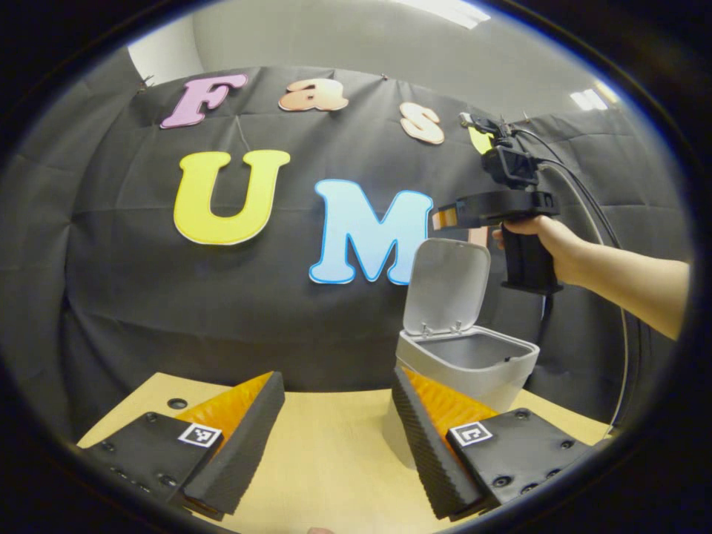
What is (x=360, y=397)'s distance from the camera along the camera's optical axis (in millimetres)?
599

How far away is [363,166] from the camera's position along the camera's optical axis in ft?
2.134

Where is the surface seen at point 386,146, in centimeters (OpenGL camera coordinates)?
(10.7, 43.9, -67.0)

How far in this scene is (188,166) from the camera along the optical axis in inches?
19.41

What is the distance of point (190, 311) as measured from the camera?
0.520 metres

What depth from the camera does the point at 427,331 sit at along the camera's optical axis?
0.448 meters

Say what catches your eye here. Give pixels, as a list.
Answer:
- garbage bin (467, 363)
- desktop (337, 460)

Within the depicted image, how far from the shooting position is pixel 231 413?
7.9 centimetres

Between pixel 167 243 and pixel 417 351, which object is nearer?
pixel 417 351

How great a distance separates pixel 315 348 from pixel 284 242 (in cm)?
34.4

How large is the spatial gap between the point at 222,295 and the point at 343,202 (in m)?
0.427

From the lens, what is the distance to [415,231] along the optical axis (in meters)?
0.677

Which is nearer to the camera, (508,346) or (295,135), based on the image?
(508,346)

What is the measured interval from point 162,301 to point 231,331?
0.753ft

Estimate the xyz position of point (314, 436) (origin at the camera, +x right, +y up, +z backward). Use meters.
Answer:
(-0.082, -0.434, -0.400)

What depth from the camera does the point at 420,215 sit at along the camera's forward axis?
681mm

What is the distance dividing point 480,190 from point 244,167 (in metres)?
0.823

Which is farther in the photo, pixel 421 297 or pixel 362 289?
pixel 362 289
